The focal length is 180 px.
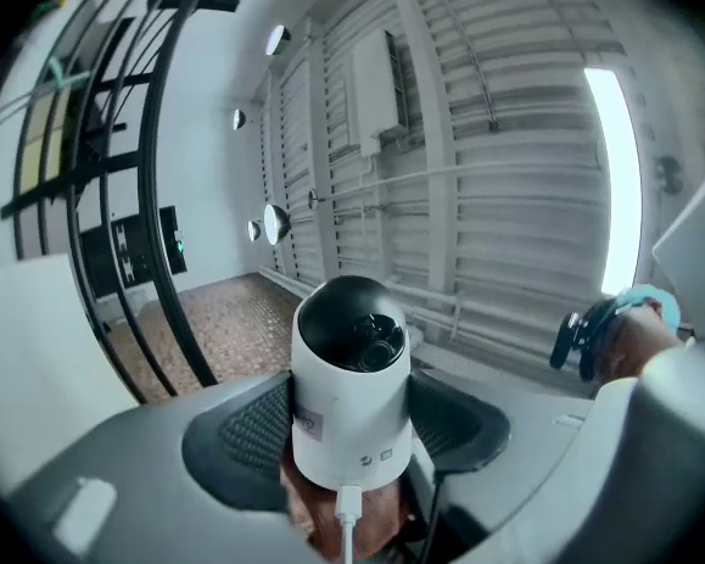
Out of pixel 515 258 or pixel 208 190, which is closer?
pixel 515 258

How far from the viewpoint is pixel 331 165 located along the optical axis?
2594 mm

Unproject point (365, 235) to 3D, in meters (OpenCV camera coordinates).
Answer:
(0.178, -0.620, 2.413)

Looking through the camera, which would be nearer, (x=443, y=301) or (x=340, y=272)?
(x=443, y=301)

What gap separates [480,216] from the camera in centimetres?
136.3

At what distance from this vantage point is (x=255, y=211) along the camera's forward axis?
517.0cm

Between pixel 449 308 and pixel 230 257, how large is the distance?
586.6 cm

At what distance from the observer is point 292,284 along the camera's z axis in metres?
3.655

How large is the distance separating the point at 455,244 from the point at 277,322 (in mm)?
2364

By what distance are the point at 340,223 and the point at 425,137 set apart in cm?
179.3

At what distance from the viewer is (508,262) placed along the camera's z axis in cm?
128.5

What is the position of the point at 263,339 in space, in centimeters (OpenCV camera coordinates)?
(-105.8, 68.2, 201.5)

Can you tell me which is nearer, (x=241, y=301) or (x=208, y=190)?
(x=241, y=301)

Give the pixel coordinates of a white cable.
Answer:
(348, 529)

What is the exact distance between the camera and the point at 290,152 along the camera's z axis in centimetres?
347.4

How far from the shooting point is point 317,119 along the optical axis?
228.2 centimetres

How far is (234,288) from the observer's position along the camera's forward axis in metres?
4.143

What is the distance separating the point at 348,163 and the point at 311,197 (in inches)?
29.76
